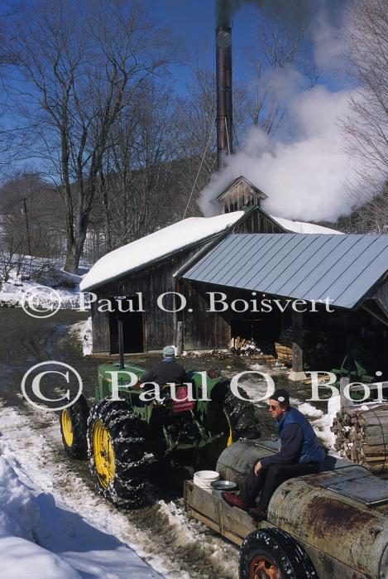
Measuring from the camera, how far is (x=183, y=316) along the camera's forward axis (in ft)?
61.6

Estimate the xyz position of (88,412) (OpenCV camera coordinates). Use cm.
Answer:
(-174, 201, 911)

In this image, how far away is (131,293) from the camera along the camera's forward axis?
60.2 feet

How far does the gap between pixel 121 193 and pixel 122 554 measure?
145ft

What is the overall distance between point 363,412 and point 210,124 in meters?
39.4

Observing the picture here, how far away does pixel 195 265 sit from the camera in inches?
725

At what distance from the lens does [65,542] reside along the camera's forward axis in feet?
17.9

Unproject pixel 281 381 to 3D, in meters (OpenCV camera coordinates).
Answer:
(2.32, 2.43, 14.66)

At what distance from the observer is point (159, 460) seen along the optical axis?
26.6ft

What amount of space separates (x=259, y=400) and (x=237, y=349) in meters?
5.80

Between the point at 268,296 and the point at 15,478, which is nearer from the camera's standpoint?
the point at 15,478

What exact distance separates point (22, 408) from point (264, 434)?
5367mm

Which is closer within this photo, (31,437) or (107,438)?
(107,438)

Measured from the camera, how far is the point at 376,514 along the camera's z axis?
14.7ft

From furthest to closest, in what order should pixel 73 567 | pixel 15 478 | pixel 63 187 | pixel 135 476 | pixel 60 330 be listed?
1. pixel 63 187
2. pixel 60 330
3. pixel 135 476
4. pixel 15 478
5. pixel 73 567

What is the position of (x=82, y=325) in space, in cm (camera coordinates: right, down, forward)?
(-499, 159, 2475)

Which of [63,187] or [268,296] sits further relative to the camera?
[63,187]

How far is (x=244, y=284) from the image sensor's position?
49.0ft

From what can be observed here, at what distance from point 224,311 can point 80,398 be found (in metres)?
10.2

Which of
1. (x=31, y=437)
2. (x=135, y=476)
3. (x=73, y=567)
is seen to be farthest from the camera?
(x=31, y=437)

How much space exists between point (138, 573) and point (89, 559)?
1.70 feet

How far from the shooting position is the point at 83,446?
29.2 feet

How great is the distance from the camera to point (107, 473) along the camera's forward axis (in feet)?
24.6
